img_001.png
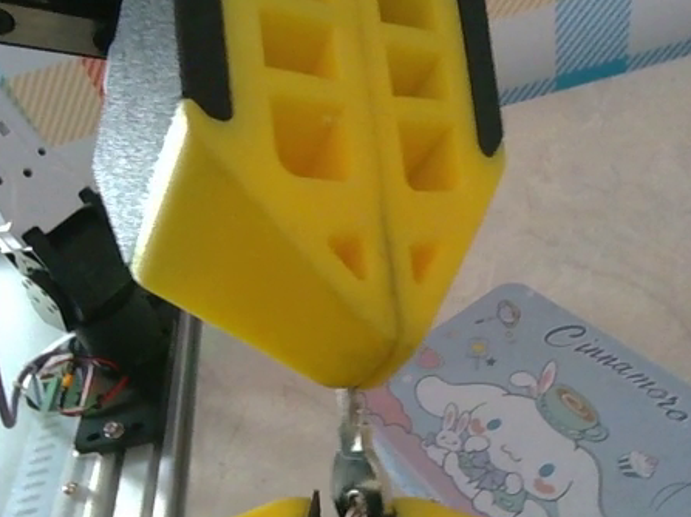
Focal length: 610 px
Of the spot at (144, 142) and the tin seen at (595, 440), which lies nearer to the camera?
The spot at (144, 142), by the look of it.

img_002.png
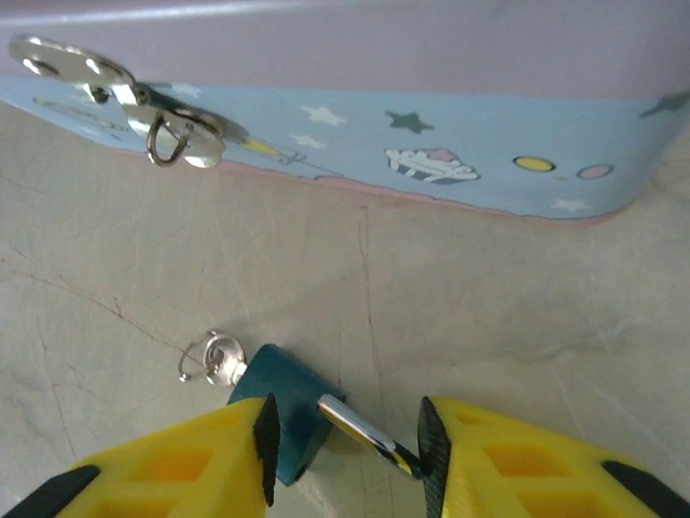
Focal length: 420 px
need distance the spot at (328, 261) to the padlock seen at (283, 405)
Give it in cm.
3.8 centimetres or so.

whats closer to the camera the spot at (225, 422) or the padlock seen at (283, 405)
the spot at (225, 422)

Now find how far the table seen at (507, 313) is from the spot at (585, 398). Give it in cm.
2.2 centimetres or so.

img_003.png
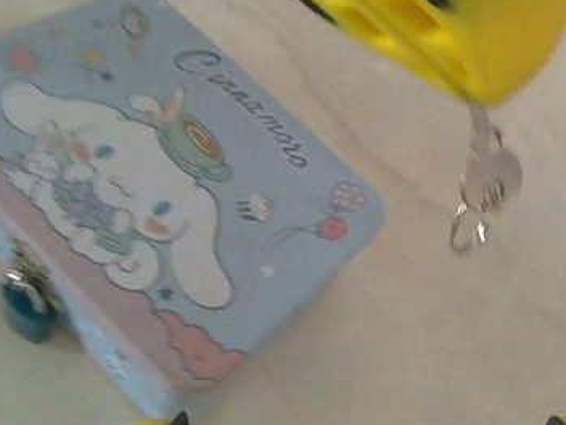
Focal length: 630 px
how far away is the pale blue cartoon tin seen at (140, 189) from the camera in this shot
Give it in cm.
Close to 26.5 centimetres.

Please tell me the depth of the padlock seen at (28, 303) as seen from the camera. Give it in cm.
The depth is 27.5 centimetres.

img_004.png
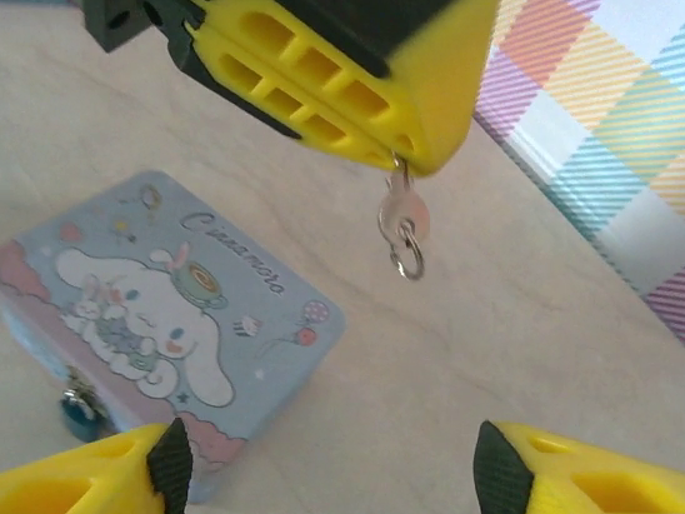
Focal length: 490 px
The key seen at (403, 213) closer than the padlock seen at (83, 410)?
Yes

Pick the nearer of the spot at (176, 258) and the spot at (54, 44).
The spot at (176, 258) is nearer the lens.

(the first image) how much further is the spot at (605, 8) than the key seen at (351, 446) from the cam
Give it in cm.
Around 62.6 centimetres deeper.

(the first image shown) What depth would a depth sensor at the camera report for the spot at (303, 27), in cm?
The camera is 8.0 centimetres from the spot at (303, 27).

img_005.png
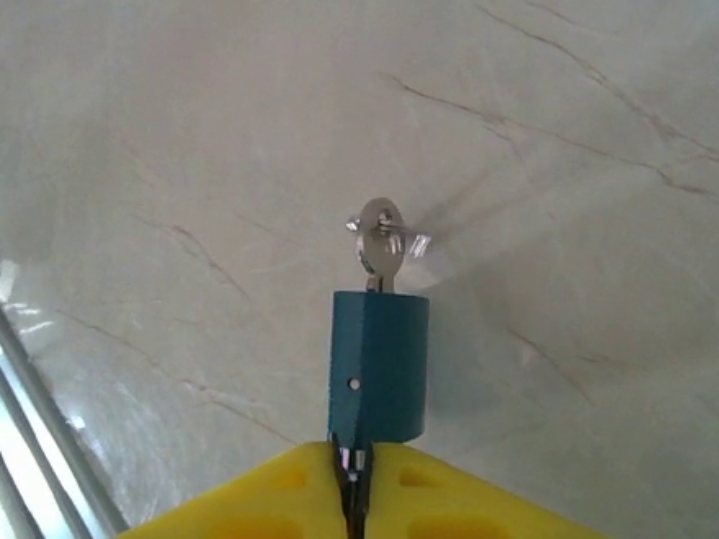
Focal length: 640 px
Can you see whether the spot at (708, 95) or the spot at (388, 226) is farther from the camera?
The spot at (388, 226) is deeper.

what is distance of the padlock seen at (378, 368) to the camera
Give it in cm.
It's 10.0 centimetres away.

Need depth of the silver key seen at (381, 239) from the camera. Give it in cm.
The camera is 11.3 centimetres from the silver key seen at (381, 239).

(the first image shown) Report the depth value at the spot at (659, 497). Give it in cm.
It's roughly 25.1 centimetres from the lens.

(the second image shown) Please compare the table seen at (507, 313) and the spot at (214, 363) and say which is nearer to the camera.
It's the table seen at (507, 313).

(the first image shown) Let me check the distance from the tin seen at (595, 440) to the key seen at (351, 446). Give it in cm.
roughly 23.3 centimetres

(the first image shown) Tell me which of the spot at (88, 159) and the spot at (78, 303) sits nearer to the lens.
That would be the spot at (78, 303).

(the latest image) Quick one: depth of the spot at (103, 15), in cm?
I'd estimate 18.7 centimetres.

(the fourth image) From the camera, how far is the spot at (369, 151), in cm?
I'd say 11.7 centimetres.

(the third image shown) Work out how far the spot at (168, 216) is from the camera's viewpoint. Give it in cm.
Maybe 26.2 centimetres.

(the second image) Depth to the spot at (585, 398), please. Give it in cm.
Close to 8.5 centimetres.

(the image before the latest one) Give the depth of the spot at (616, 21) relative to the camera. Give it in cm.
Around 53.5 centimetres.

